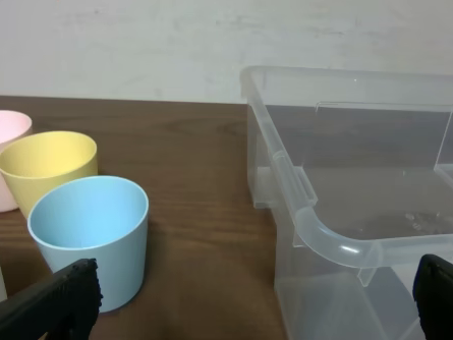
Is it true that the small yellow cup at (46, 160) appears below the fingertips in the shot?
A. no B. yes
A.
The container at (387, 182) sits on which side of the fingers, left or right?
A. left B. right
B.
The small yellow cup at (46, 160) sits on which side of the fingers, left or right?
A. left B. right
A.
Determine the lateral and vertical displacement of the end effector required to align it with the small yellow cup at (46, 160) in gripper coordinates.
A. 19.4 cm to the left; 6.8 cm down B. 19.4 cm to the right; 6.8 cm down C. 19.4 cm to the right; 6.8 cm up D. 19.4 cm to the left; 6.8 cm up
A.
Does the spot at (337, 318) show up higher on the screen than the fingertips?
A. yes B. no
B.
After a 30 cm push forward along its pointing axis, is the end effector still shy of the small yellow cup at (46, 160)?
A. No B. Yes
A.
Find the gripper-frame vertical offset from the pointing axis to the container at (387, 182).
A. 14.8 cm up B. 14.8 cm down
B.
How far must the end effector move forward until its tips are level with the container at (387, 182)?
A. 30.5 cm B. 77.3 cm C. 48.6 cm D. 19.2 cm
A.
